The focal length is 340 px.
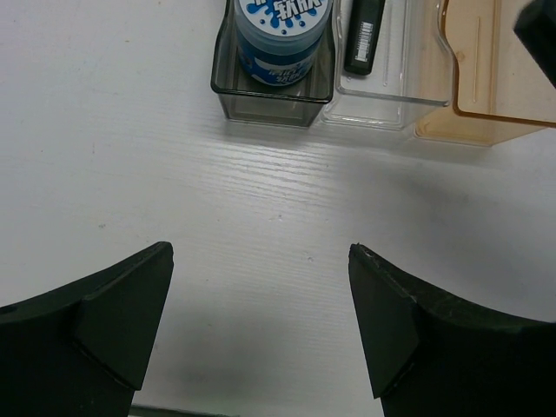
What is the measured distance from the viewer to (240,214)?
0.280 meters

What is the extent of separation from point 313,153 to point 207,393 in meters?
0.213

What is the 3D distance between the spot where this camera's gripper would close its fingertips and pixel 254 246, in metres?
0.130

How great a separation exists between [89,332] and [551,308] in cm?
35.3

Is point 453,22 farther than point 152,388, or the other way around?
point 453,22

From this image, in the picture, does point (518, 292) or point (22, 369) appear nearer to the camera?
point (22, 369)

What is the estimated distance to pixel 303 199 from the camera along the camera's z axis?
28.3 cm

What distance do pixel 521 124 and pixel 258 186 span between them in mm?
193

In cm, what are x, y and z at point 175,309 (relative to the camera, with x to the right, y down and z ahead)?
(-7.6, 7.8, 27.3)

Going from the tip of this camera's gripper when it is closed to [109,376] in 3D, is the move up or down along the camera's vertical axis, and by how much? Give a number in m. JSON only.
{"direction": "down", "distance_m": 0.029}

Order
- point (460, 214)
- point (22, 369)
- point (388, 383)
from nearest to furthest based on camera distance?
point (22, 369)
point (388, 383)
point (460, 214)

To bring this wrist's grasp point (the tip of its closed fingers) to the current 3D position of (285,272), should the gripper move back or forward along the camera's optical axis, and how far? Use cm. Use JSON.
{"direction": "forward", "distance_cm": 12.9}

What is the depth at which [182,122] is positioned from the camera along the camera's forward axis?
0.925ft

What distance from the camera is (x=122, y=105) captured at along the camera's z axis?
0.280 m

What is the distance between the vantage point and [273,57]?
0.774 feet

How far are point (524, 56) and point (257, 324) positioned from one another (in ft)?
1.083

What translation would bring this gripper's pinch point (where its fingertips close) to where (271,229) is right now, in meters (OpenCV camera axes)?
(0.005, -0.002, 0.131)

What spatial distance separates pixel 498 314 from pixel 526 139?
0.295 m

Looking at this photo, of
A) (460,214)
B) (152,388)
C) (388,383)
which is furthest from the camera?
(460,214)

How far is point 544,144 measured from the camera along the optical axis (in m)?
0.296

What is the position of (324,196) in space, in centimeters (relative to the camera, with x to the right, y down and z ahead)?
(4.4, -1.3, 28.4)

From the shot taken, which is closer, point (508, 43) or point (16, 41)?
point (16, 41)

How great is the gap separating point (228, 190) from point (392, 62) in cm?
18.0

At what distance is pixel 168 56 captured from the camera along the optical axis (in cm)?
28.5

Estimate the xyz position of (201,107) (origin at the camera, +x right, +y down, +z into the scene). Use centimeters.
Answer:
(-5.8, -8.7, 28.3)

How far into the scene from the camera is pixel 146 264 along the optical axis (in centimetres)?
12.0

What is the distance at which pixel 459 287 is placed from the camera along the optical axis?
0.284 metres
